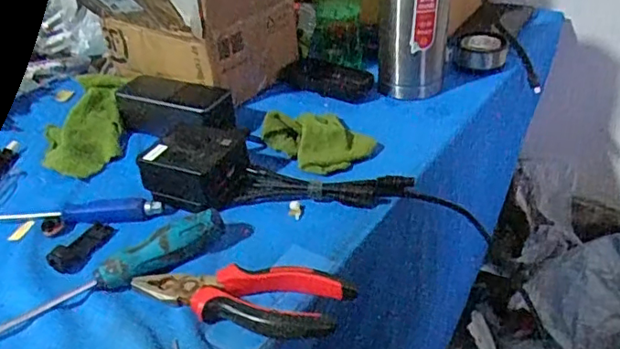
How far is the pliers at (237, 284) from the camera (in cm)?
41.6
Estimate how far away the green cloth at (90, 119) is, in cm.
64.4
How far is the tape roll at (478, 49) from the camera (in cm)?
69.5
